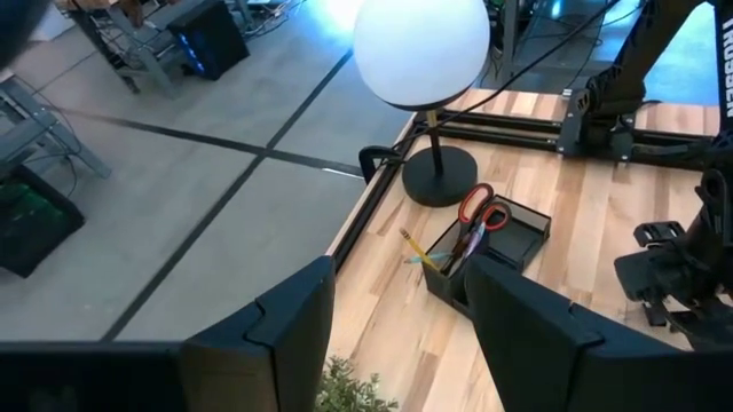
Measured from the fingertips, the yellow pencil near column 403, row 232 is sixteen inches away.
